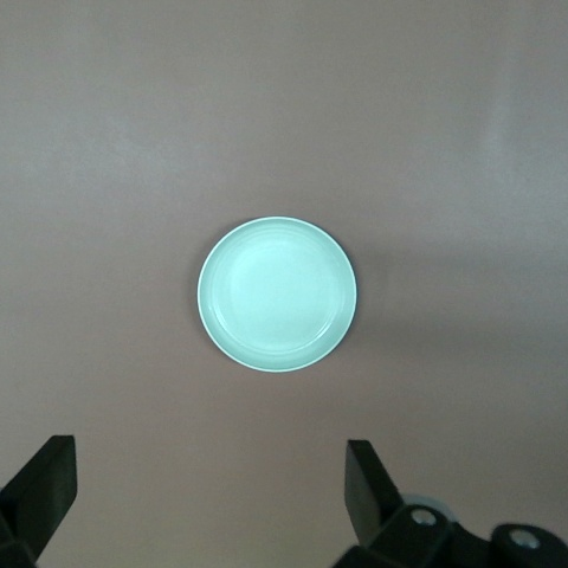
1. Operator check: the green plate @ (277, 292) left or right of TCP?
That's right.
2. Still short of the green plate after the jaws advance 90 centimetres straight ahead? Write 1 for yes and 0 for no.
0
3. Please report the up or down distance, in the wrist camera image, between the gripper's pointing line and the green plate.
I'd say 1.9 centimetres up.
